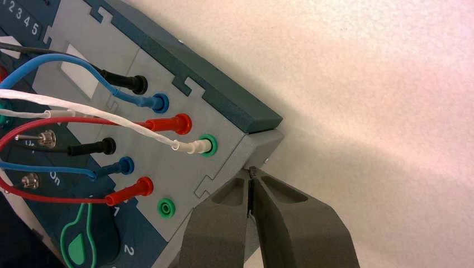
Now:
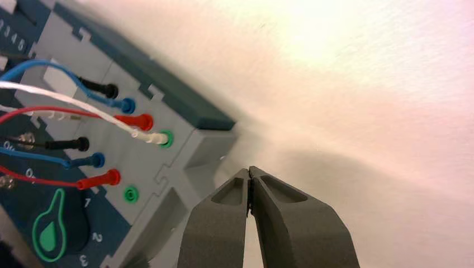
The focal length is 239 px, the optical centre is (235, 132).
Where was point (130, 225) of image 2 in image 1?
[166, 242]
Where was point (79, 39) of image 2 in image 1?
[99, 21]
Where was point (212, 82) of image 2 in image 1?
[252, 70]
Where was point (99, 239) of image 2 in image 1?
[131, 252]
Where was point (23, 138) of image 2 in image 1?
[44, 137]
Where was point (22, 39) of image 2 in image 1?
[36, 22]
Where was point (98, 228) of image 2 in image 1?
[129, 240]
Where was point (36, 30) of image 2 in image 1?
[49, 12]
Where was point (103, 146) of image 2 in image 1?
[131, 148]
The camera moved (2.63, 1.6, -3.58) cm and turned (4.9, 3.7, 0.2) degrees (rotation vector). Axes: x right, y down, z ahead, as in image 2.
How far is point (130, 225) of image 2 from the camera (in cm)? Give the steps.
Match in image 1: (166, 242)
Lens distortion: small
Without the rotation = (166, 242) rotated by (-4.9, -3.7, -0.2) degrees = (146, 271)
Shift in y = 271 − 225 = 46 px
Pixels from centre = 271 − 132 = 139 px
Depth = (focal length × move down − pixels from centre × move ahead) / shift = (239 × 1.6 − 139 × (-3.58)) / 46 = (382.4 − (-497.62)) / 46 = 880.02 / 46 = 19.1 cm
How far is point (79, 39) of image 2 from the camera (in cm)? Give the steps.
Match in image 1: (99, 21)
Lens distortion: small
Without the rotation = (99, 21) rotated by (-4.9, -3.7, -0.2) degrees = (83, 42)
Shift in x = 83 − 79 = 4 px, too small to triangulate
Depth ≈ 21.5 cm
